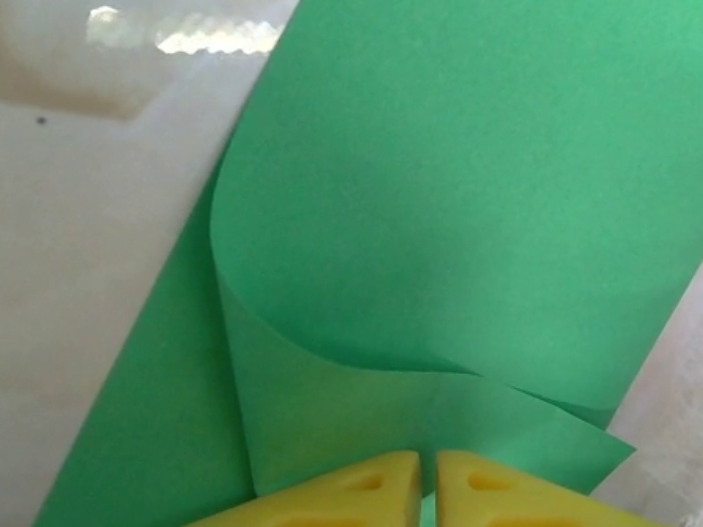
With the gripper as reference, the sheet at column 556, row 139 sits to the right.
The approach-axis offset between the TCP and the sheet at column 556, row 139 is 1.8 centimeters.
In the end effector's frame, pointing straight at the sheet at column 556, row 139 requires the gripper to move up.
